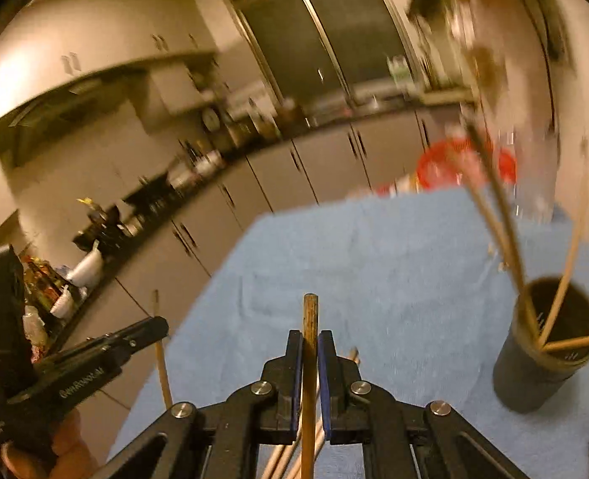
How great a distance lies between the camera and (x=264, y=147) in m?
1.587

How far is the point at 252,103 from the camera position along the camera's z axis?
76.97 inches

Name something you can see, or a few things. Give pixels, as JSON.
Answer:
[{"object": "black utensil holder", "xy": [540, 356]}]

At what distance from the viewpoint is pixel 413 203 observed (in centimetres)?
46.6

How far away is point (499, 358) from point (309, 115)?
6.922 feet

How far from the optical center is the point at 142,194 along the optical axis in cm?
123.5

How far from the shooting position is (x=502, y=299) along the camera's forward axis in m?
0.225

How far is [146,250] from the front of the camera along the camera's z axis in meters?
0.981

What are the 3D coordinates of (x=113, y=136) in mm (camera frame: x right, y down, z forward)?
(-1196, -723, 1306)

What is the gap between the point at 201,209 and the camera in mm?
1292

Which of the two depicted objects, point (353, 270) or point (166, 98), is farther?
point (166, 98)

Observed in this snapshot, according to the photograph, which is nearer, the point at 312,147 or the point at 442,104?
the point at 442,104

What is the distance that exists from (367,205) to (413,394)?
39.7 cm

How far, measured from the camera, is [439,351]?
21.8 centimetres

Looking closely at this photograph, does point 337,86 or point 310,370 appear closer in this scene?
point 310,370

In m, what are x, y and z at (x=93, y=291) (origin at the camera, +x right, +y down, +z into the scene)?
(-0.760, 0.164, 0.738)

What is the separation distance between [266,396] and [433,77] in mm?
1964

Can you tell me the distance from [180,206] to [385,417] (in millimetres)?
1279
